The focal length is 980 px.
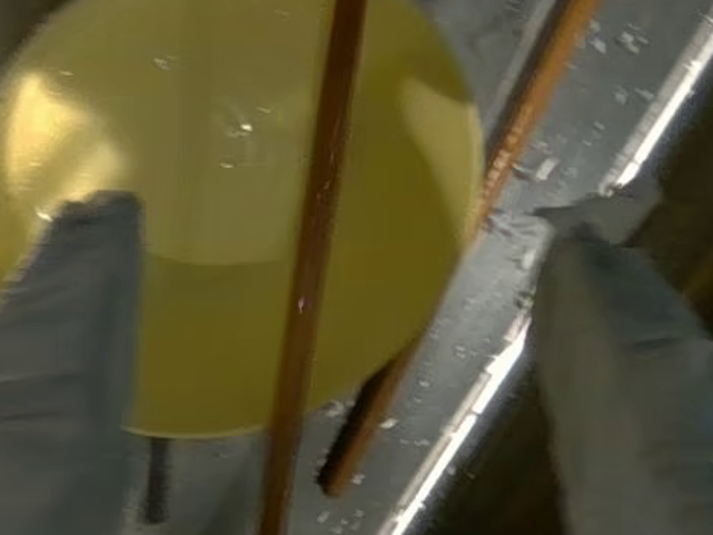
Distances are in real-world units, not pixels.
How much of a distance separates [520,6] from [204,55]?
0.095 metres

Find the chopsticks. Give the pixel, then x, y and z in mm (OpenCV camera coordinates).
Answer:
(322,163), at (-9, -25, 241)

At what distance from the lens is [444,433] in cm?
32.5

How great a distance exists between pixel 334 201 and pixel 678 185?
115mm

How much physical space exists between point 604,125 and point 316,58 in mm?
111

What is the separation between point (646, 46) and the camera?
0.298 metres

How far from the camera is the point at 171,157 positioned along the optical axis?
238 millimetres

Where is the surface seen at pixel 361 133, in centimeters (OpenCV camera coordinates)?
(0.0, -3.2, 23.6)

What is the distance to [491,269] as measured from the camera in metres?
0.311

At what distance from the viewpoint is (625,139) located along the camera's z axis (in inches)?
12.08

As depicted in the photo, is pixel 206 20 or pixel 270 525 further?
pixel 270 525

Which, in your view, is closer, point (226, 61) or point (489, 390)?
point (226, 61)

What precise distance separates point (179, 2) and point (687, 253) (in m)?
0.169

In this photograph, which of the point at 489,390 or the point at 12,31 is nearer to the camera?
the point at 12,31

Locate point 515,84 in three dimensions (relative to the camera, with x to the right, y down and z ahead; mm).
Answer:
(43, -51, 283)

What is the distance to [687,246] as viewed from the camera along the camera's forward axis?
0.298 meters

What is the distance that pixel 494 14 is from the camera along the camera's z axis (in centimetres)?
27.1

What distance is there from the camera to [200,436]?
0.788ft
